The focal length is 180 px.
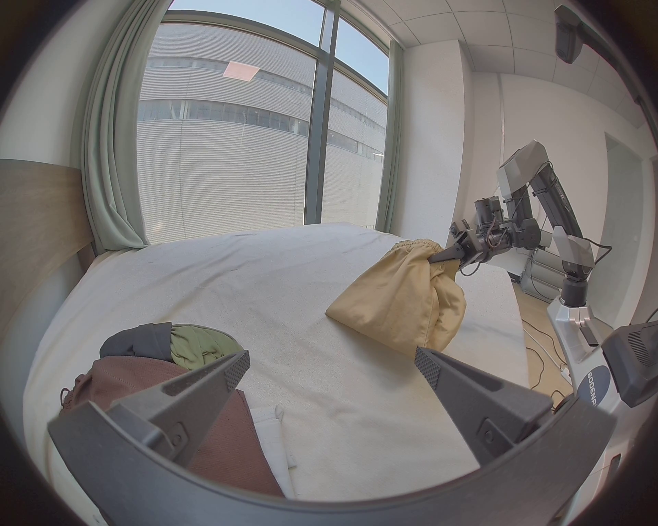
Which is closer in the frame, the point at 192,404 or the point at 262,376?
the point at 192,404

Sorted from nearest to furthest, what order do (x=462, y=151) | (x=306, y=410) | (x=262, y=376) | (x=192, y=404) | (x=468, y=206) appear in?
(x=192, y=404) < (x=306, y=410) < (x=262, y=376) < (x=462, y=151) < (x=468, y=206)

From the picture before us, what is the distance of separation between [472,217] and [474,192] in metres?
0.338

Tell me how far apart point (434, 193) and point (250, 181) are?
6.028 ft

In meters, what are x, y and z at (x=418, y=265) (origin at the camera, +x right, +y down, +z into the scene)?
(0.159, 0.003, 0.295)

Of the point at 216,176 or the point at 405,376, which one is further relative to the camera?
the point at 216,176

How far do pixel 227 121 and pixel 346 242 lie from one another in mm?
1135

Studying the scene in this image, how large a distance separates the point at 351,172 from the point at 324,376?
6.087 ft

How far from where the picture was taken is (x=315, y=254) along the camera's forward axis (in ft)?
2.615

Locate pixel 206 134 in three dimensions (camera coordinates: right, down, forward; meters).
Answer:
(-0.769, -0.811, 0.824)

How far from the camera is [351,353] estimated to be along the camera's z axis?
0.309 m

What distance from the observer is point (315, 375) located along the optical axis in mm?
262

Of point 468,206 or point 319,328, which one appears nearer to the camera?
point 319,328

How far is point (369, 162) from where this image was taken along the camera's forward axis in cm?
184.0

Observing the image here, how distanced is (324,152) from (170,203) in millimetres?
1201

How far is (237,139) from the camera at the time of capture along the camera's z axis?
97.9 cm

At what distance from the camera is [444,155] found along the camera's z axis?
1.533m

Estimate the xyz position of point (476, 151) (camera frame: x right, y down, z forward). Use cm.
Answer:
(196.5, -149.9, 169.4)

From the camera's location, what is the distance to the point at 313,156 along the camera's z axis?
1371mm

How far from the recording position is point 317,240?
101.8cm

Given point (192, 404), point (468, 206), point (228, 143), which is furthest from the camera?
point (468, 206)

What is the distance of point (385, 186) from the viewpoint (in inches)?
74.86

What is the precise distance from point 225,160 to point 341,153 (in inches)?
41.75
